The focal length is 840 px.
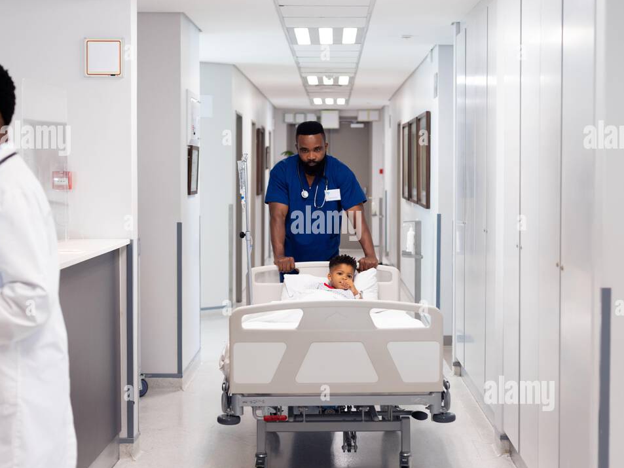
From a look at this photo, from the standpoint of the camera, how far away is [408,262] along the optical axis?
11.0 m

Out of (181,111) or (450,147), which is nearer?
(181,111)

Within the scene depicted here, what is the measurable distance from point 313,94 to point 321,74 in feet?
10.6

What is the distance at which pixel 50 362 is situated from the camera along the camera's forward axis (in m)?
2.33

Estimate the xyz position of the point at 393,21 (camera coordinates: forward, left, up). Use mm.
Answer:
(6682, -645, 1690)

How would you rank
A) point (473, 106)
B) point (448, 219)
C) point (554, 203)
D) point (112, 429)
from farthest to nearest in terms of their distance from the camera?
point (448, 219), point (473, 106), point (112, 429), point (554, 203)

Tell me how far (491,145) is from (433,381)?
215 cm

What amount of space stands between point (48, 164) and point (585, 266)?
284 cm

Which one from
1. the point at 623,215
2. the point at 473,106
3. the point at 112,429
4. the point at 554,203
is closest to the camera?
the point at 623,215

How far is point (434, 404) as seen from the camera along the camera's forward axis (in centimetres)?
361

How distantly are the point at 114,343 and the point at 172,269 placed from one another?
178 centimetres

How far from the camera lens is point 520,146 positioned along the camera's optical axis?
4.35 meters

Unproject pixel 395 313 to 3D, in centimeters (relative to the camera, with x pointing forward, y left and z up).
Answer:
(429, -43, -41)

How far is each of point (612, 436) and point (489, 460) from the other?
1.73m

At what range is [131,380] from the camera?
185 inches

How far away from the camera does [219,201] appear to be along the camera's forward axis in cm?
928

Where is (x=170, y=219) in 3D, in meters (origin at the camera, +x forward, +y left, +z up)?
(6.25, 1.05, 0.11)

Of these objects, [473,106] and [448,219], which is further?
[448,219]

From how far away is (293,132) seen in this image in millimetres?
19244

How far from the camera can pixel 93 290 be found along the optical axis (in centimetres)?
411

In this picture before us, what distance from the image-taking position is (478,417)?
18.1ft

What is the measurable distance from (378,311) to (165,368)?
2.48m
